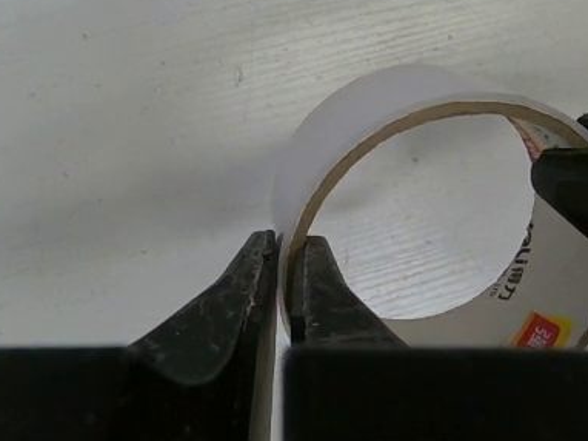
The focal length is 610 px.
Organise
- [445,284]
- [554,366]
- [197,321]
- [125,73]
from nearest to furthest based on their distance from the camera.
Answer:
[554,366], [197,321], [125,73], [445,284]

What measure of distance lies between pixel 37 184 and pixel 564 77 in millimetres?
246

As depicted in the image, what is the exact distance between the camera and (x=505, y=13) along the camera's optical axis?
0.269 metres

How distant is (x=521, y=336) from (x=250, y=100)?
161mm

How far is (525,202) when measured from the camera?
0.929 ft

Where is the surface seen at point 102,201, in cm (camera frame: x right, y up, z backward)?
(-8.6, 0.9, -27.4)

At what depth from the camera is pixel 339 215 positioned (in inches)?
11.02

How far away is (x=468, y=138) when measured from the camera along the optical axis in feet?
0.909

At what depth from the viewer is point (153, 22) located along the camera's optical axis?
0.864ft

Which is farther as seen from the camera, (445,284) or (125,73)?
(445,284)

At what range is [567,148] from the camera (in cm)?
13.8

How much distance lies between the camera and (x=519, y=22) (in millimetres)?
270

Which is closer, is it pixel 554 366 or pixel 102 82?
pixel 554 366

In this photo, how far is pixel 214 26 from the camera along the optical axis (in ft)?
0.868

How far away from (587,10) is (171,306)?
0.846 ft

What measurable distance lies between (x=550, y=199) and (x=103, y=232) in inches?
7.80

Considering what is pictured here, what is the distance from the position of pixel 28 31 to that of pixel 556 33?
239 mm

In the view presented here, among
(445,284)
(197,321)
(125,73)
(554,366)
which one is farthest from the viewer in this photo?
(445,284)

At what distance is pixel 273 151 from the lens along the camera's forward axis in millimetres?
274

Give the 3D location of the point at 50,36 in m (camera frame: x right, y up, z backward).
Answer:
(-0.107, 0.081, -0.262)

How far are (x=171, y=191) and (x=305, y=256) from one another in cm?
16.9

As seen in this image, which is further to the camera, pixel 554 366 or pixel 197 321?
pixel 197 321

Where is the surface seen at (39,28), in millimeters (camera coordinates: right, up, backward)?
(-112, 84, -262)
